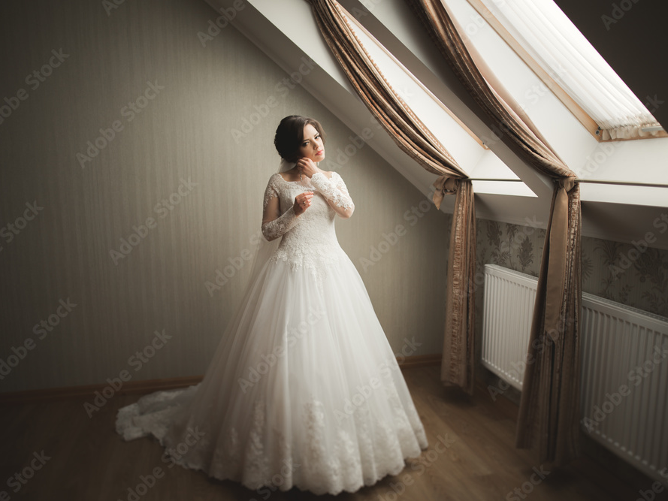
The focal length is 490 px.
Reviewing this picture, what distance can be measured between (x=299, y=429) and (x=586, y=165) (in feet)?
5.34

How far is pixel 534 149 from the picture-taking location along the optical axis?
1.91 m

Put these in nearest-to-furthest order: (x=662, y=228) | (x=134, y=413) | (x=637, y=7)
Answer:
(x=637, y=7) < (x=662, y=228) < (x=134, y=413)

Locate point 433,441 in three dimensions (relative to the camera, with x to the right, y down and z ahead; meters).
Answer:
(0.50, 0.95, 2.46)

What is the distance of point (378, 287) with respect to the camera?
3.28 metres

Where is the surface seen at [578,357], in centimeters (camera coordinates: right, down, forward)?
(100, 44, 204)

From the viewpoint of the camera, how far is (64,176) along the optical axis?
2.73m

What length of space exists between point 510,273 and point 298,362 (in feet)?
4.14

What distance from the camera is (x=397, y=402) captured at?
221 cm

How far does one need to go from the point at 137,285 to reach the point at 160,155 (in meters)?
0.79

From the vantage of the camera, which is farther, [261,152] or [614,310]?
[261,152]

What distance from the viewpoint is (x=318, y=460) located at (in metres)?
1.93

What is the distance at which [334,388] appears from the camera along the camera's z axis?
2.03m

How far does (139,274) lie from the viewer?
2.90m

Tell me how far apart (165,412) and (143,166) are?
140cm

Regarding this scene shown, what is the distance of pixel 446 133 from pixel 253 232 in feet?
4.18

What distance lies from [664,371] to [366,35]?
198cm

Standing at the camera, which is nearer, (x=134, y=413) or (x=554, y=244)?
(x=554, y=244)

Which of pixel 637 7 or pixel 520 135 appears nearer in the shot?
pixel 637 7

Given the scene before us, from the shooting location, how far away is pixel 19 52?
8.53ft

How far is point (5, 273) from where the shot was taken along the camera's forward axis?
2.75 metres

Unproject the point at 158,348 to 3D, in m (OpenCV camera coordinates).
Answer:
(-1.09, 0.61, 3.00)

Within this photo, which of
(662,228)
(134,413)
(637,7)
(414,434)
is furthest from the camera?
(134,413)
